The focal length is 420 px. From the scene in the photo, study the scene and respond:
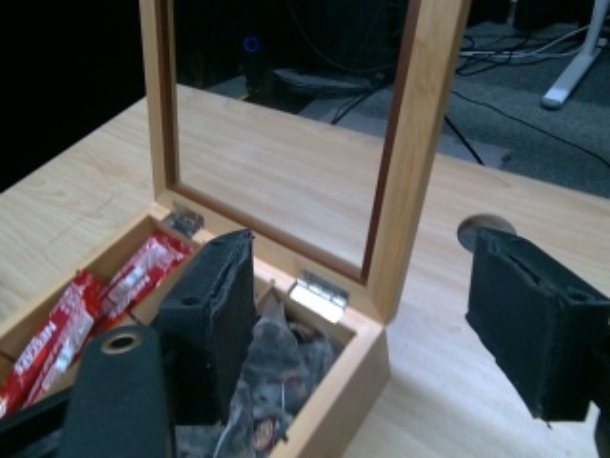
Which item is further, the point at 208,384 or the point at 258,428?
the point at 258,428

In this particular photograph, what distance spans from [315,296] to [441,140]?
1330 millimetres

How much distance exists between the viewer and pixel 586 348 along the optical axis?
6.7cm

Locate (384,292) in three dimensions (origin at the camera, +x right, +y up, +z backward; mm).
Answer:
(45, -37, -235)

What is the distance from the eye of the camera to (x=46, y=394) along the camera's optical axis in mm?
260

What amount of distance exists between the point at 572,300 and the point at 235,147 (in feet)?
0.861

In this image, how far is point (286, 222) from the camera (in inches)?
10.93

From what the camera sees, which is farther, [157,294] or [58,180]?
[58,180]

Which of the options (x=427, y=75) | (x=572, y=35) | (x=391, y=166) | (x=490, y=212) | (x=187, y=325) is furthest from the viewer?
(x=572, y=35)

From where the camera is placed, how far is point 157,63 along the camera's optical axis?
11.83 inches

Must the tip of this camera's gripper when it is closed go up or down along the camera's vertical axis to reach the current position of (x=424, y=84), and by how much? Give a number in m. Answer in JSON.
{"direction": "up", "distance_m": 0.074}

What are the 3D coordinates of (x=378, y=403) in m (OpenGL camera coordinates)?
(0.051, -0.120, -0.280)

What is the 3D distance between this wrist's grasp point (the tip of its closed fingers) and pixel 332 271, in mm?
144

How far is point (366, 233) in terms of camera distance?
240 millimetres

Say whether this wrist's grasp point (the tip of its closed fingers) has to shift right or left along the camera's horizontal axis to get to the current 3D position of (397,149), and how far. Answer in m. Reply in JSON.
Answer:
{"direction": "right", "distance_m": 0.031}

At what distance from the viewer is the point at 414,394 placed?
0.917 feet

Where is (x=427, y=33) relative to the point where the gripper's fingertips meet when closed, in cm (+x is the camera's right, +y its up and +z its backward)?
(3.9, 9.4, -6.5)

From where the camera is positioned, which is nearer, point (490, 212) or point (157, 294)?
point (157, 294)

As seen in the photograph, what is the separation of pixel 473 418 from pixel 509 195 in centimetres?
21.2

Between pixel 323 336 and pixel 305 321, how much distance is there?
0.048ft

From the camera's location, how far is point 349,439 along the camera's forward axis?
0.870 feet

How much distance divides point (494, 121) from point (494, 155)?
0.198m

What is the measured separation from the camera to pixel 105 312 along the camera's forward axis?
28.8 cm

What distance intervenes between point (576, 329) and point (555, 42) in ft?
6.779

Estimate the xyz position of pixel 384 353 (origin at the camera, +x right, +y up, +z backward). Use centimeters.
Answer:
(5.0, -7.8, -25.6)

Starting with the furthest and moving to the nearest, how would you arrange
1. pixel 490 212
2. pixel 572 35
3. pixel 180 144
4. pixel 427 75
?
1. pixel 572 35
2. pixel 490 212
3. pixel 180 144
4. pixel 427 75

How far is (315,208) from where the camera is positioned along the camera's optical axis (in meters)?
0.261
